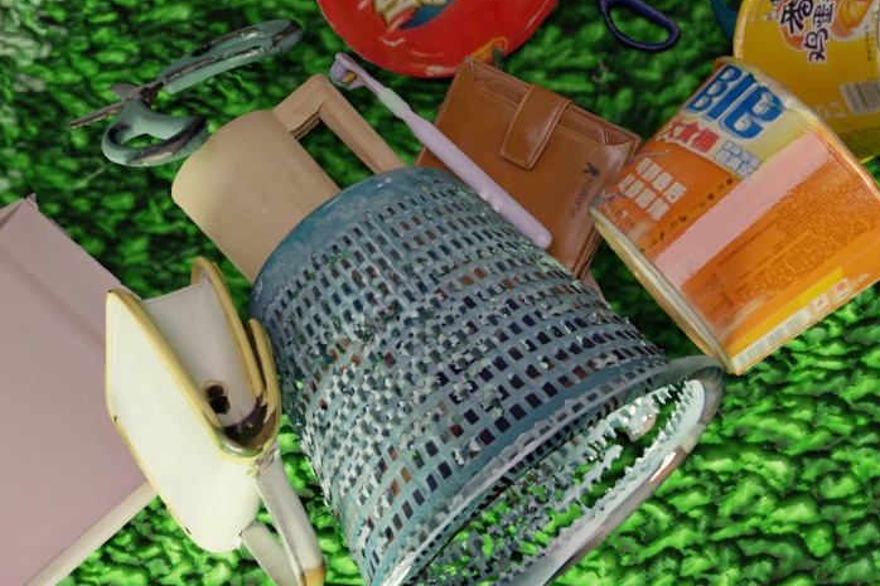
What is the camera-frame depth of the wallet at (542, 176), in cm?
71.4
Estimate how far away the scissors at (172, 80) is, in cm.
73.4
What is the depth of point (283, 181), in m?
0.682
